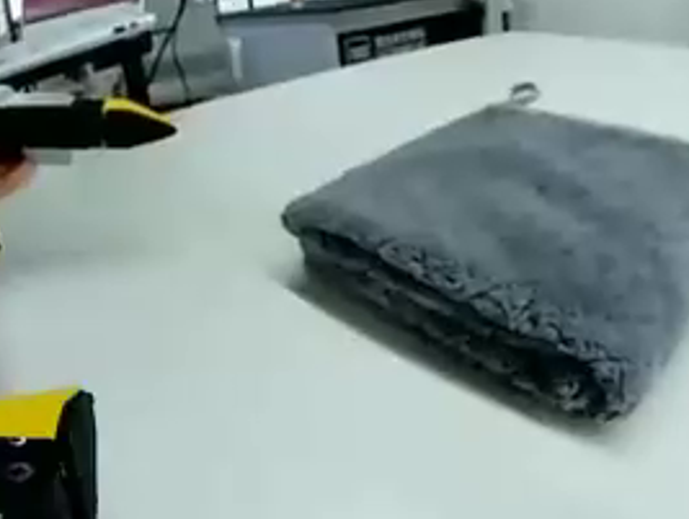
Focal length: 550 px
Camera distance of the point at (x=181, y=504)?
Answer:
168 mm
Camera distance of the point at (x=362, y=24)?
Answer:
2158 mm
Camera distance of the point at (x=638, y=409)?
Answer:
175 mm
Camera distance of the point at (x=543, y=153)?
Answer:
265 mm
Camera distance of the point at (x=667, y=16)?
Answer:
1997 mm
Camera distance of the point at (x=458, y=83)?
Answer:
653 mm
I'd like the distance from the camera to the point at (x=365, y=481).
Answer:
172 mm
